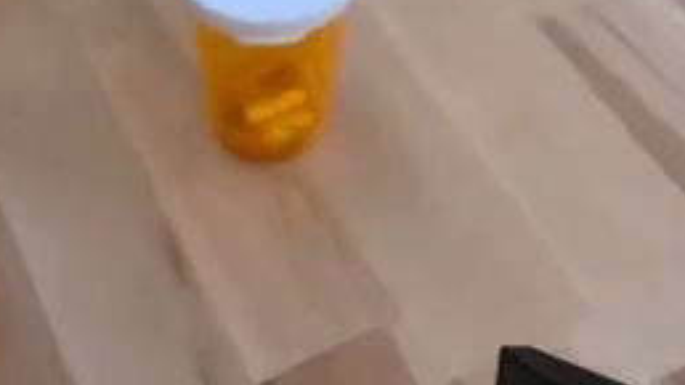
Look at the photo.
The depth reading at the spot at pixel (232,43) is 21.5 centimetres.
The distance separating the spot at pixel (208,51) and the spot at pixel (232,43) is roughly 1.3 centimetres.
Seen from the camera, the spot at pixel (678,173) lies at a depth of 27.1 centimetres.
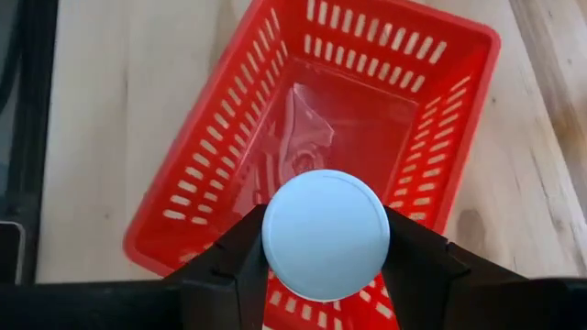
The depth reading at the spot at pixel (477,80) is 13.1 centimetres.
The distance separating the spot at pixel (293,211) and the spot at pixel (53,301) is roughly 5.6 centimetres.
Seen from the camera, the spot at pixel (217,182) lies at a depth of 16.4 centimetres.
